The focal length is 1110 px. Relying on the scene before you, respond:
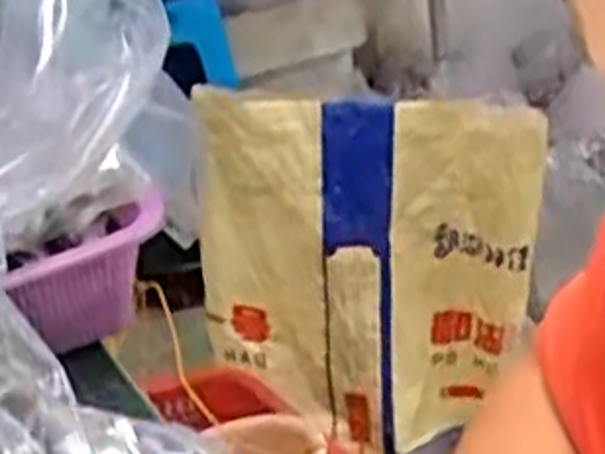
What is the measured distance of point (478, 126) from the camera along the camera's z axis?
1023 mm

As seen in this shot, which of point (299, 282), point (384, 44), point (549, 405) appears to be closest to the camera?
point (549, 405)

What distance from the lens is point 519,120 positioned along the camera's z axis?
3.343 ft

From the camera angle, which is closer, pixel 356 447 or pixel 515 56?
pixel 356 447

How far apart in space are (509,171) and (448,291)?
147 mm

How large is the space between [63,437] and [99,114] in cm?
15.2

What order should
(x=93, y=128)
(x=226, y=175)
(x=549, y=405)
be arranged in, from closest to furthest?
(x=549, y=405) → (x=93, y=128) → (x=226, y=175)

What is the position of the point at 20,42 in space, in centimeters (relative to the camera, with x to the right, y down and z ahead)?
(-13.6, -8.9, 54.5)

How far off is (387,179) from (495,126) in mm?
114

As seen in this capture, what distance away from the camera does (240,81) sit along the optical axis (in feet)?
5.543

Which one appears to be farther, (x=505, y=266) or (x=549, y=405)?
(x=505, y=266)

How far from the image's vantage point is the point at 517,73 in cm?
201.2

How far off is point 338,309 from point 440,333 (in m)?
0.130

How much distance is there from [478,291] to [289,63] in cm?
75.7

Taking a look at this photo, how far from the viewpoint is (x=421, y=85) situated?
189.4 centimetres

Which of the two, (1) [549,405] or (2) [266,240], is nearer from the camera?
(1) [549,405]

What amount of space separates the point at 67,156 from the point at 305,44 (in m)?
1.321

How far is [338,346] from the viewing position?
111.6cm

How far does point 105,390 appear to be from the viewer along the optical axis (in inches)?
23.81

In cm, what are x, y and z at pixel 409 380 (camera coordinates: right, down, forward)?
(11.0, 15.7, 113.0)

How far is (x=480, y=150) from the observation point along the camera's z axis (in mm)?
1035

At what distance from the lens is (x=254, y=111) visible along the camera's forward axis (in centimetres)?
99.3

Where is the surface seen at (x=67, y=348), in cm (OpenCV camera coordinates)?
(-12.9, 6.7, 62.1)
